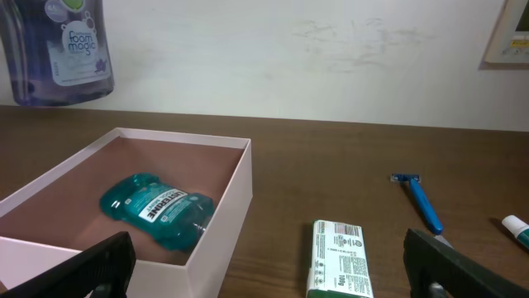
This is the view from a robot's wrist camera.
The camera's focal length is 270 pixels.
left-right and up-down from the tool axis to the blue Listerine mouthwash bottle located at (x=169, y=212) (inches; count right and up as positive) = -4.1, -4.7
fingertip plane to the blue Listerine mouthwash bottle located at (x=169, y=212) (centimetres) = 17.2
